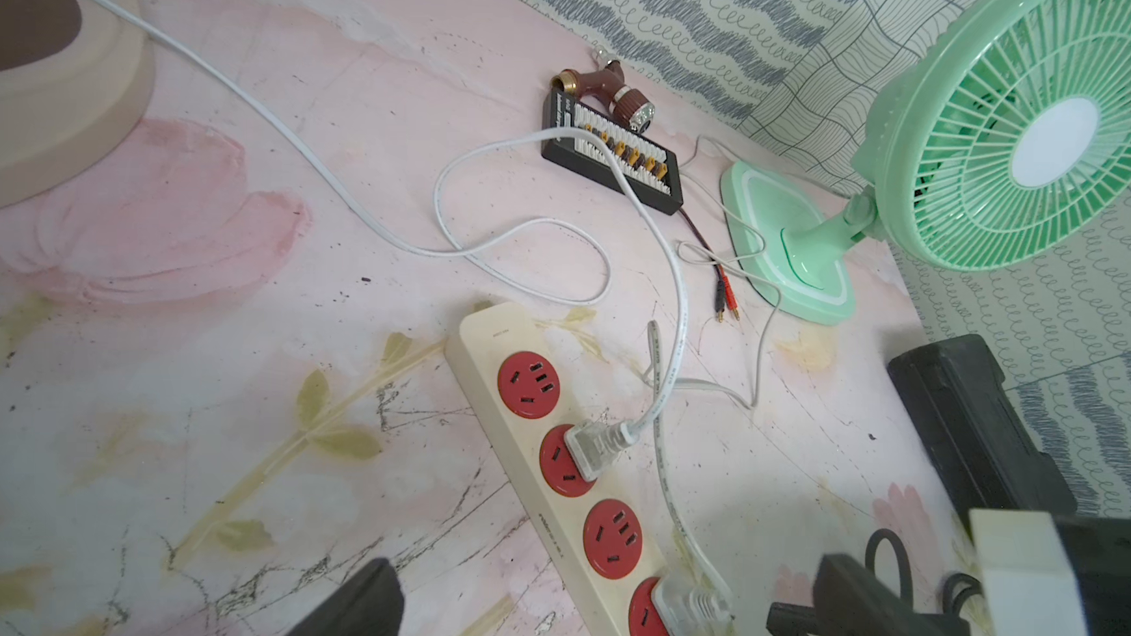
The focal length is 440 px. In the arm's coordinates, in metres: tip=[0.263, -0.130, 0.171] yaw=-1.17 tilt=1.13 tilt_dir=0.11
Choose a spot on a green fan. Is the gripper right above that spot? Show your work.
Green fan: pixel (1053, 148)
Going straight down, the gripper lands at: (442, 613)
Gap right in the picture: about 0.338 m
Gap up in the picture: about 0.279 m
Picture right, in the arm's axes = (cos(yaw), sin(yaw)) = (cos(-1.17), sin(-1.17)) = (0.390, -0.921)
Picture up, in the arm's axes = (-sin(yaw), cos(yaw)) = (0.921, 0.390)
Move = gap right * picture right + gap up * picture up = 0.338 * (0.390, -0.921) + 0.279 * (0.921, 0.390) = (0.389, -0.202) m
Target = tip + move = (0.263, -0.130) + (0.389, -0.202) = (0.652, -0.332) m
Length of the move = sqrt(0.389^2 + (-0.202)^2) = 0.438 m
Lined up (within 0.02 m)? 0.438 >= 0.02, so no
